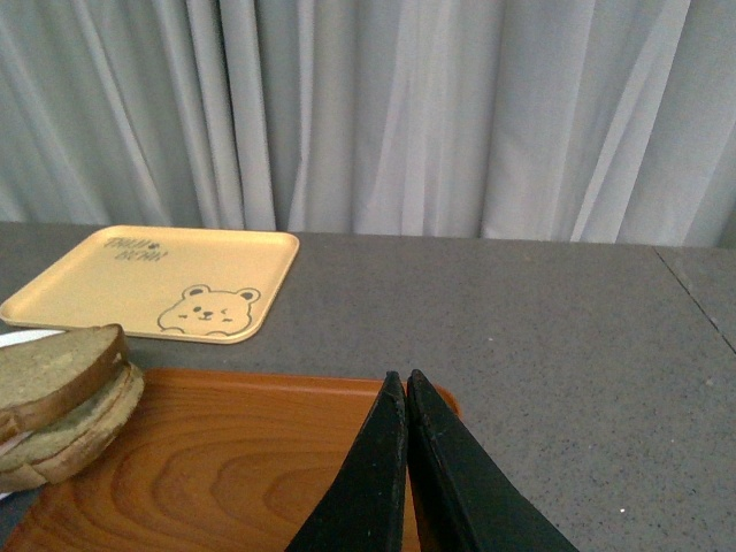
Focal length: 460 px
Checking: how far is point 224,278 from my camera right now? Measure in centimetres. ~57.5 centimetres.
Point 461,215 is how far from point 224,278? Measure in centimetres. ~33.7 centimetres.
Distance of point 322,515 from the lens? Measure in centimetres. ~6.1 centimetres.
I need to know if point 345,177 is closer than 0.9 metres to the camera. Yes.
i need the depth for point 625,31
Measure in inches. ~18.5 inches.
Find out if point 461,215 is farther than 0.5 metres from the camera Yes.
